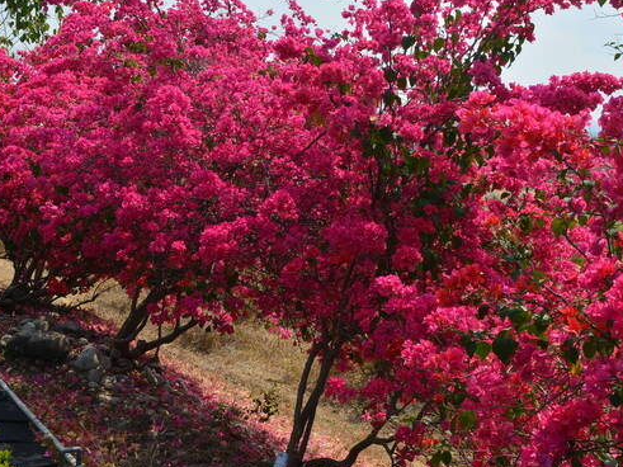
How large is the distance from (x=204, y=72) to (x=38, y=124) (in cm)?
280

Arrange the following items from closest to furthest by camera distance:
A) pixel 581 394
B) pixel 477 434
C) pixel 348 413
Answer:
pixel 581 394 → pixel 477 434 → pixel 348 413

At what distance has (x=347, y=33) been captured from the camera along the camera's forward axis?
6208mm

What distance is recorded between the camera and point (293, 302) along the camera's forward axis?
6.55 metres

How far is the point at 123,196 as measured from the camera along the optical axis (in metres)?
6.86

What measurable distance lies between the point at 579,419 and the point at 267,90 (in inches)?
192

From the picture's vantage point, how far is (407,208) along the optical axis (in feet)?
18.8

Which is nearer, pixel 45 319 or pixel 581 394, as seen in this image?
pixel 581 394

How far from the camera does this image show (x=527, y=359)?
11.9 ft

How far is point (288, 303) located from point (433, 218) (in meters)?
1.79

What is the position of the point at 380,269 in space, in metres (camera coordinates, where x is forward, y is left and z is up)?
(5.93, -0.58, -0.31)

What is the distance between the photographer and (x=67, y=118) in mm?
8455

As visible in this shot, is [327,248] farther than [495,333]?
Yes

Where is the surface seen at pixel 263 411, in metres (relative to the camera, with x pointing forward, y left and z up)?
(8.57, 0.60, -2.20)

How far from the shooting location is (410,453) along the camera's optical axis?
19.0 feet

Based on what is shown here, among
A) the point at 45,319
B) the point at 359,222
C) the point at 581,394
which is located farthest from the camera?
the point at 45,319

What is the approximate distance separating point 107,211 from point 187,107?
1.61 metres

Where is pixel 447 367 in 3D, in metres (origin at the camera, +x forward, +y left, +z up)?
(3.89, -0.76, -0.75)

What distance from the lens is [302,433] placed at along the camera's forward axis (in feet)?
22.9

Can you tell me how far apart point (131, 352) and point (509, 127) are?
6.48m

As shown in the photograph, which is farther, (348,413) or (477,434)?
(348,413)

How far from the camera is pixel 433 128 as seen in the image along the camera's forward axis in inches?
230

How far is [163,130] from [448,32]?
2.85 m
